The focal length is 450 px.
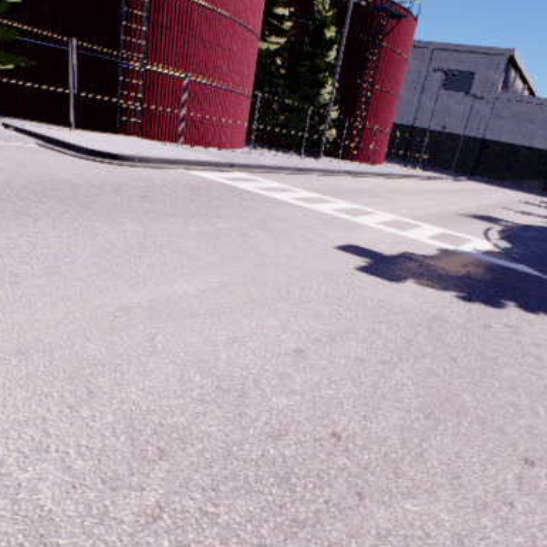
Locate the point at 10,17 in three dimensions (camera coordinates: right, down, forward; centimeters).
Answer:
(-993, -967, 1854)

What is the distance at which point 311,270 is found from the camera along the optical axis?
6.80 meters

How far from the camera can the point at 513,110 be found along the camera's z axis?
2300 inches

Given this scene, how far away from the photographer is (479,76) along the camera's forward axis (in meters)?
60.2

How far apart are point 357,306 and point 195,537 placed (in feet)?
12.7

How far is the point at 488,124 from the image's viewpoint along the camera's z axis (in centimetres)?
6041

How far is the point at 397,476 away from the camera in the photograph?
2792mm

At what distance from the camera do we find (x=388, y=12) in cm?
3477

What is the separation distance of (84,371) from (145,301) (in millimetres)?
1418

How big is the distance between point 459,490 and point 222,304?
3010 mm

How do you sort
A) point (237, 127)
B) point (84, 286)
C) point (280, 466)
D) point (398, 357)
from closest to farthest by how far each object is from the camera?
point (280, 466) → point (398, 357) → point (84, 286) → point (237, 127)

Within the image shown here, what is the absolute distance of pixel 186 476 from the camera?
2.54 m

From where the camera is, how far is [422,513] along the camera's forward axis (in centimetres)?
252

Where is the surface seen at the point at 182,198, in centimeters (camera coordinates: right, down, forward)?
(-199, -165, 1039)

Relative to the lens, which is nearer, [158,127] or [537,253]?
[537,253]

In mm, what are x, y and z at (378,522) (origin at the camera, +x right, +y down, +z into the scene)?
(588, 1384, 2419)

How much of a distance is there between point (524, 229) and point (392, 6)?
27552 mm

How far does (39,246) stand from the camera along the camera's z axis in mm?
5764

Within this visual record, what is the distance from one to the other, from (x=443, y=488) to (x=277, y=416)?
119 cm

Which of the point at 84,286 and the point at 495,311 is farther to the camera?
the point at 495,311

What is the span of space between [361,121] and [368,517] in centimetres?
3873

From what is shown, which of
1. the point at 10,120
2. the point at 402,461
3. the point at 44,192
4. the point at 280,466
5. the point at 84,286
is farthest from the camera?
the point at 10,120

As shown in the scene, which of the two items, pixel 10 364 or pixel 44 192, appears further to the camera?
pixel 44 192
